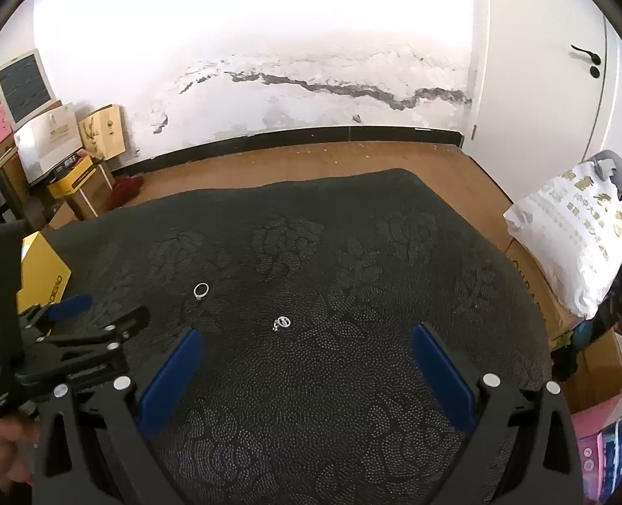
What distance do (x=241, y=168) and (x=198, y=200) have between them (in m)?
1.043

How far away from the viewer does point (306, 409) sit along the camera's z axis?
0.622 feet

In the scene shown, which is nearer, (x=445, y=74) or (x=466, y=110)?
(x=445, y=74)

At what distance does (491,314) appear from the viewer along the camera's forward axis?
231mm

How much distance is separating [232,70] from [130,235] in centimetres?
124.0

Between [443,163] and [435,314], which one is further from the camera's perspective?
[443,163]

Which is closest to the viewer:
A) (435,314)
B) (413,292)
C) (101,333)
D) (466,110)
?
(101,333)

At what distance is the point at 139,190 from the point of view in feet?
4.323

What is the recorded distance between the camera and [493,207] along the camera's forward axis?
1.054 meters

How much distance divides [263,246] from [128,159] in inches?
68.75

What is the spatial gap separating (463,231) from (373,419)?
0.917 feet

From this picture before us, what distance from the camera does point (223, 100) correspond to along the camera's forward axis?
122.8 centimetres

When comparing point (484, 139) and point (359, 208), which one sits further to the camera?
point (484, 139)

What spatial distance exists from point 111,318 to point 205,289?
148 mm

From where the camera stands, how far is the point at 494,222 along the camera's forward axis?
0.977 metres

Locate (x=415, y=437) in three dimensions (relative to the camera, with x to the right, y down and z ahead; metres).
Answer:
(0.091, 0.158, 0.161)

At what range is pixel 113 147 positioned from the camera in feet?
3.733

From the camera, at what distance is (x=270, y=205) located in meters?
0.375

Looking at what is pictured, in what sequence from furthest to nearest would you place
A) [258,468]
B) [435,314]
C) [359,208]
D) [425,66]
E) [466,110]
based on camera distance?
[466,110]
[425,66]
[359,208]
[435,314]
[258,468]

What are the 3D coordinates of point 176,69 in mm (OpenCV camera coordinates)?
(-759, -1053, 1019)

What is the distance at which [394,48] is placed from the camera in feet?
3.416

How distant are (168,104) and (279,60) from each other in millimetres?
707

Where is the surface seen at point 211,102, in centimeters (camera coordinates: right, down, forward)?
(-58.0, -88.3, 122.2)
